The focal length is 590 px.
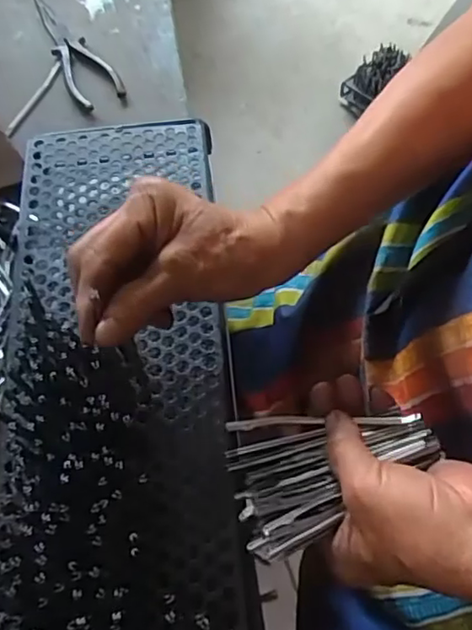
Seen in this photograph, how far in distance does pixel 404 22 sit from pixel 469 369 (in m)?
1.248

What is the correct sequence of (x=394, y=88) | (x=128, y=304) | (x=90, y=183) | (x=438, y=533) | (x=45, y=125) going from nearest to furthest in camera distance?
(x=438, y=533) < (x=128, y=304) < (x=394, y=88) < (x=90, y=183) < (x=45, y=125)

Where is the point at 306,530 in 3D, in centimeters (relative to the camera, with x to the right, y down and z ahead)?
(3.6, 10.9, 31.6)

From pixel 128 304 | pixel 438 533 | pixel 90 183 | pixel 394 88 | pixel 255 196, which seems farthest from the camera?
pixel 255 196

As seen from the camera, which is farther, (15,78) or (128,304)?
(15,78)

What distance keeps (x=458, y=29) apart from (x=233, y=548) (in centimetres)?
33.1

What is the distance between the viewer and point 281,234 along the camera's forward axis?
1.035ft

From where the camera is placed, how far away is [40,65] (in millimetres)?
608

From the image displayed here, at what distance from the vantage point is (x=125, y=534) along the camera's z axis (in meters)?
0.355

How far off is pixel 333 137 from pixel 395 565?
1077 mm

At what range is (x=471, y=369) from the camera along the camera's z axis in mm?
320

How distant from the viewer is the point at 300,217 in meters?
0.318

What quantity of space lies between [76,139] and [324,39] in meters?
1.016

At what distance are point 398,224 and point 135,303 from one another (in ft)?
0.713

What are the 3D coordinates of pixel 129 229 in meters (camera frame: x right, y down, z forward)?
(-0.054, -0.044, 0.298)

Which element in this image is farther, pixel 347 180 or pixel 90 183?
pixel 90 183

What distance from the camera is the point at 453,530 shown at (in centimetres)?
27.4

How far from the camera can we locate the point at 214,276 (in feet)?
1.006

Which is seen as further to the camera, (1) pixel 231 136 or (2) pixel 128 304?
(1) pixel 231 136

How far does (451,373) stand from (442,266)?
0.068 metres

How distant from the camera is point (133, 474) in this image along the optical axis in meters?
0.371

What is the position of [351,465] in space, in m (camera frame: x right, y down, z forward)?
(0.058, 0.075, 0.306)

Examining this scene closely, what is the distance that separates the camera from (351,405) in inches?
13.79
